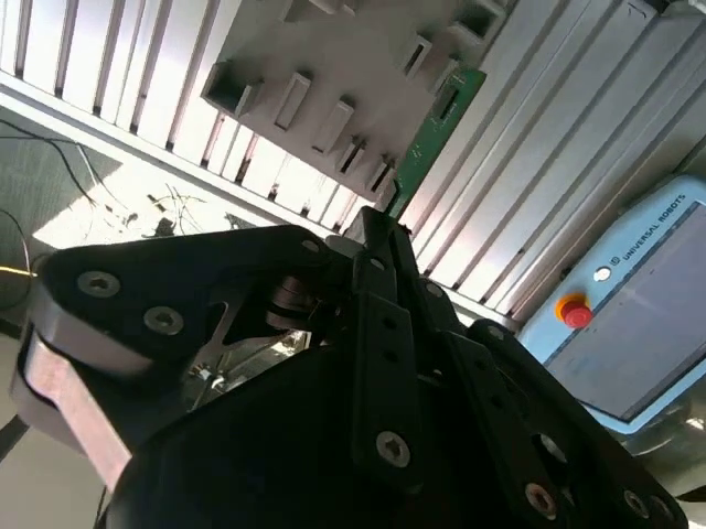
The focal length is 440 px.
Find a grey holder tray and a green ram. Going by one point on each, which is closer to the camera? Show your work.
Grey holder tray: at (332, 56), depth: about 40.3 cm
Green ram: at (436, 122), depth: about 16.1 cm
Compare the depths: 16.1 < 40.3
Closer: green ram
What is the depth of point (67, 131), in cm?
45.7
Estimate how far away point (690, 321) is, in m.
0.49
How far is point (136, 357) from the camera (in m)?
0.07
